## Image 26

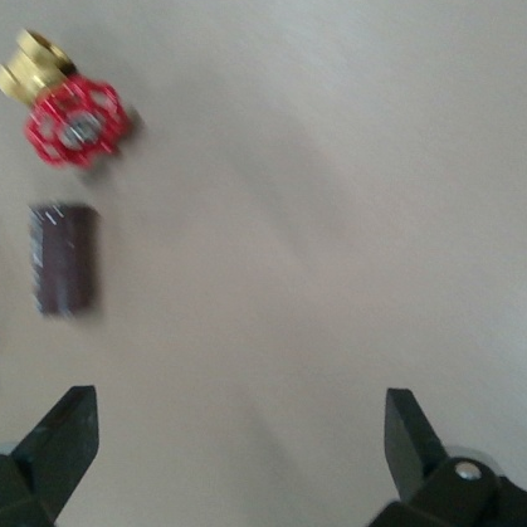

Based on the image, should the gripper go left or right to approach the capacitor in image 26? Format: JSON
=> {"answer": "left"}
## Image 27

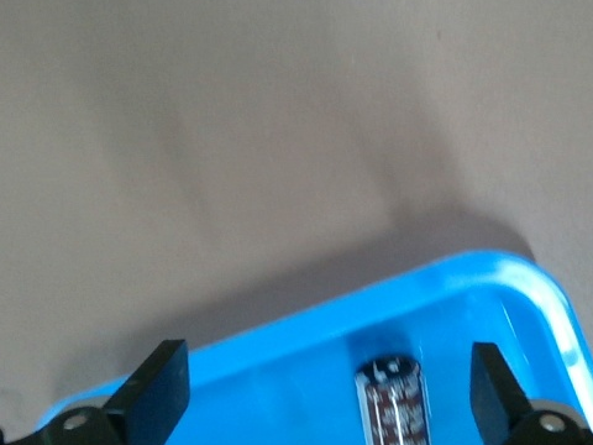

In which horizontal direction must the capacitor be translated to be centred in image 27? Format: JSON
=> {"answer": "left"}
